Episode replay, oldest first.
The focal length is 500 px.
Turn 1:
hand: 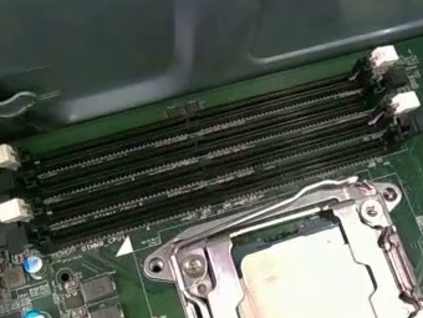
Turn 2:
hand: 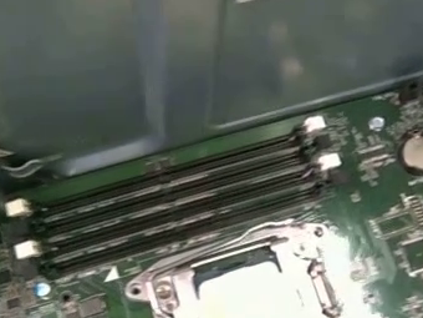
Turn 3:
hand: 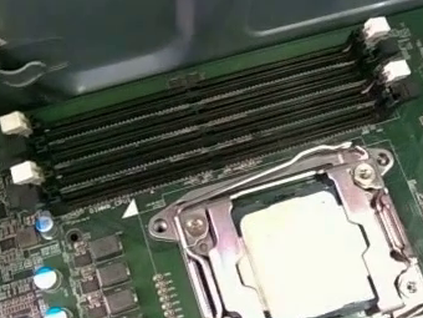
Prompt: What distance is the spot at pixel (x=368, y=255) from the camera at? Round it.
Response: Roughly 18 centimetres

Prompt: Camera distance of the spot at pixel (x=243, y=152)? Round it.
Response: Roughly 20 centimetres

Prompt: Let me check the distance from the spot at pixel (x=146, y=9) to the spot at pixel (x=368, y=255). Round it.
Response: Roughly 12 centimetres

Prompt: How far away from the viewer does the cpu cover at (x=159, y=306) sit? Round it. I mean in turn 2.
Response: Roughly 22 centimetres

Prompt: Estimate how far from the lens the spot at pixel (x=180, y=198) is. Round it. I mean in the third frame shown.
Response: Roughly 19 centimetres

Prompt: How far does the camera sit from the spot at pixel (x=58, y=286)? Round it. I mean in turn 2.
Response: Roughly 23 centimetres

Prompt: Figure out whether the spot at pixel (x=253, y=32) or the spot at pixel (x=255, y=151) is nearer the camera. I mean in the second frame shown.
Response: The spot at pixel (x=253, y=32)

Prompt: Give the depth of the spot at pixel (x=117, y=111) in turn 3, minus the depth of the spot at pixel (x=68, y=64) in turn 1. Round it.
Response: 3 centimetres

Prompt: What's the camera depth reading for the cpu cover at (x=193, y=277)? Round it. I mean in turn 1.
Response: Roughly 17 centimetres

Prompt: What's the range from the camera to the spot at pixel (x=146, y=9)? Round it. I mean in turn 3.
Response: Roughly 18 centimetres

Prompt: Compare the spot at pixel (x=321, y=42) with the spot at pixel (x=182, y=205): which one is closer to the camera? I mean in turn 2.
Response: The spot at pixel (x=321, y=42)

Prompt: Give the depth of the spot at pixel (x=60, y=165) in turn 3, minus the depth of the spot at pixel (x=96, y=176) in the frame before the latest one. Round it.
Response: -5 centimetres

